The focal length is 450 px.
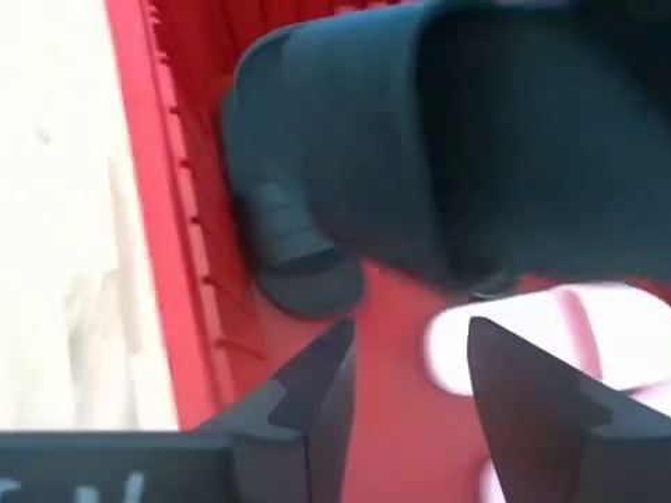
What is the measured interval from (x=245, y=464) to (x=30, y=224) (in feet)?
1.590

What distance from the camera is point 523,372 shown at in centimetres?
7.5

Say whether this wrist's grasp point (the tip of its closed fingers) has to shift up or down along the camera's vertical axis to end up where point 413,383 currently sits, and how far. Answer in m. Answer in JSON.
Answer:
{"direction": "down", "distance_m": 0.100}

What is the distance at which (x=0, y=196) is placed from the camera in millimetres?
444

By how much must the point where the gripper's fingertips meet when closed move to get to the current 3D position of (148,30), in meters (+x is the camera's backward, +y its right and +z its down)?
(-0.154, -0.123, -0.143)

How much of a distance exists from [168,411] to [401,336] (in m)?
0.211

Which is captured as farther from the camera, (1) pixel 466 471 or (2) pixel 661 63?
(1) pixel 466 471

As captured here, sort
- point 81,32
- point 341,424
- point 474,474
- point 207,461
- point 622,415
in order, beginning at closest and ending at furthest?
point 207,461 → point 622,415 → point 341,424 → point 474,474 → point 81,32

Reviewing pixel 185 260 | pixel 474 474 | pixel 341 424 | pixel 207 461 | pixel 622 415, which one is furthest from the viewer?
pixel 474 474

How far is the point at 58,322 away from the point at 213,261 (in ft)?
0.812

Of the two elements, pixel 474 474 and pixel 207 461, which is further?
pixel 474 474

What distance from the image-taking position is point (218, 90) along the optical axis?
447mm

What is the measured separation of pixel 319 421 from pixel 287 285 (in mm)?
345

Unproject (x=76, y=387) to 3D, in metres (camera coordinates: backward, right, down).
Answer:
(-0.398, -0.217, 0.115)

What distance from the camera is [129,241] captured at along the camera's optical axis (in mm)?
435

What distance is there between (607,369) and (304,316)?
0.883 ft

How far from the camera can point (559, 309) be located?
39.2 cm

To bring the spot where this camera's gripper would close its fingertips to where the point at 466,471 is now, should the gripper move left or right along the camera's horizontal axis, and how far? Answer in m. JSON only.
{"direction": "right", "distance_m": 0.095}

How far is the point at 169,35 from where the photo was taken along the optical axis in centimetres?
30.6

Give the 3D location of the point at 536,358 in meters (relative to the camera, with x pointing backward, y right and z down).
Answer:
(-0.080, 0.037, 0.020)

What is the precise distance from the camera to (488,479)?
0.371m

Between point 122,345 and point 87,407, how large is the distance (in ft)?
0.181

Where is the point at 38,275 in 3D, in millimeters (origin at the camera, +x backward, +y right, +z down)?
(-424, -263, 22)

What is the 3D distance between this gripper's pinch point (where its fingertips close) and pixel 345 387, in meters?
0.030

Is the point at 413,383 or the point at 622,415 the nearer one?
the point at 622,415

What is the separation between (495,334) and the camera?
92mm

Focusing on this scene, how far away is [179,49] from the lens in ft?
1.104
